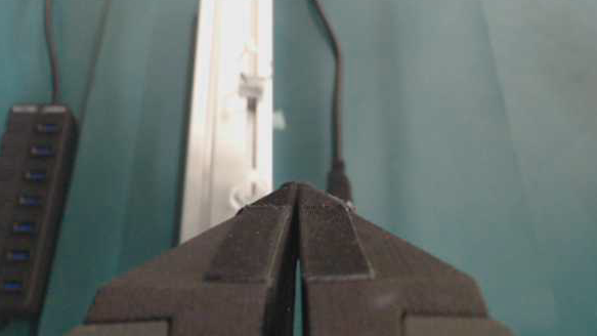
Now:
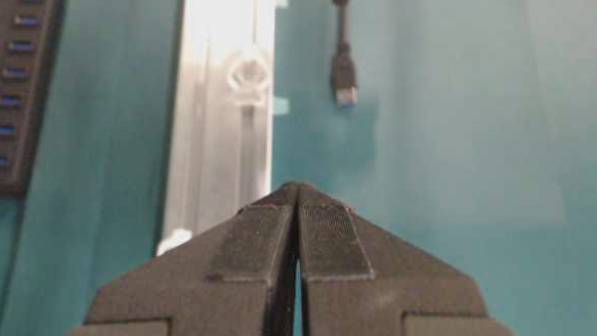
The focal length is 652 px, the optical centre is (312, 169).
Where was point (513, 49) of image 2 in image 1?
[498, 160]
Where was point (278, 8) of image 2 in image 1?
[275, 131]
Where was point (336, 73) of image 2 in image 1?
[332, 187]
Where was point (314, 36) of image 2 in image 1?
[311, 155]
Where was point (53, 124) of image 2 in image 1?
[66, 248]
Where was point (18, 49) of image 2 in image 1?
[35, 178]
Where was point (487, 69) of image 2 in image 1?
[475, 179]
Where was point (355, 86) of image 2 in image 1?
[351, 200]
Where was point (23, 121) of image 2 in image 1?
[38, 246]
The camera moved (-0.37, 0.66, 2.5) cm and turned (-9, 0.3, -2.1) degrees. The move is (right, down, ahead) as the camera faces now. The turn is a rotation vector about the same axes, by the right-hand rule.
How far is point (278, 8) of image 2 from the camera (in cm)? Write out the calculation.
Match in image 1: (275, 131)
Lens distortion: small
With the camera's turn undone = (275, 131) rotated by (9, -0.3, 2.1) degrees = (274, 25)
Disparity in y = 25 − 8 = 17 px
Pixels from centre = 25 − 169 = -144 px
Depth = (focal length × move down − pixels from centre × move ahead) / disparity = (652 × 0.66 − (-144) × 2.5) / 17 = (430.32 − (-360)) / 17 = 790.32 / 17 = 46.5 cm
